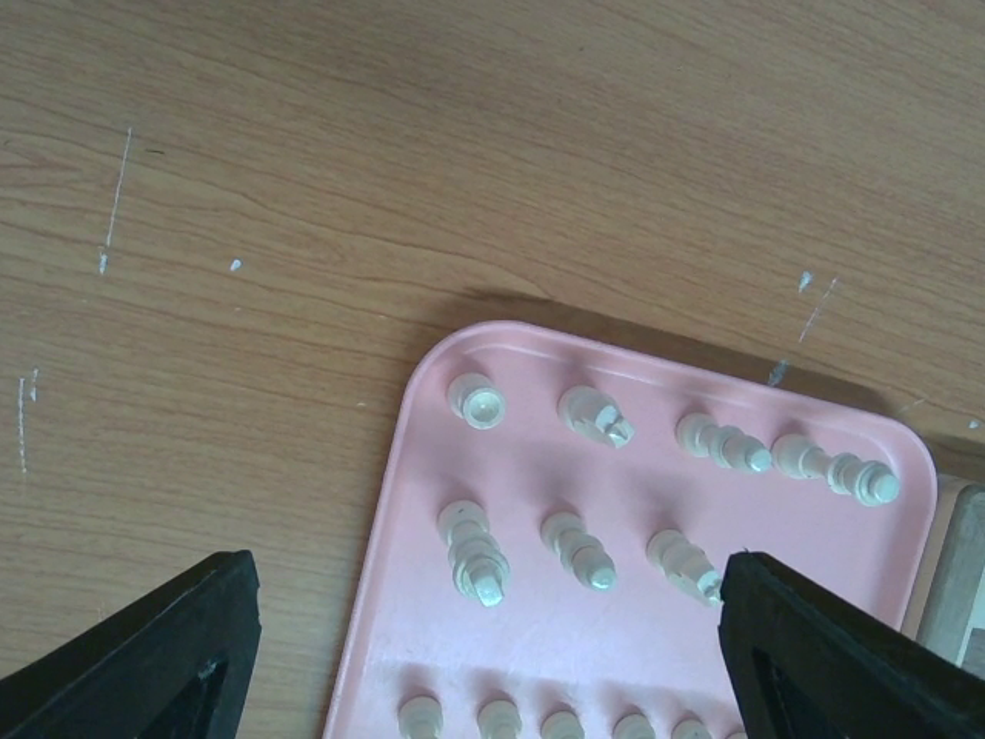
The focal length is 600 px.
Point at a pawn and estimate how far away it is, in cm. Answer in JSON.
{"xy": [733, 450], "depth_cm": 19.9}
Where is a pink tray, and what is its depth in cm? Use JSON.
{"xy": [634, 645], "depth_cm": 23.7}
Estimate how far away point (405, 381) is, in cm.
21.2
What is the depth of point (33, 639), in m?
0.20
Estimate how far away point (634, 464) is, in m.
0.23
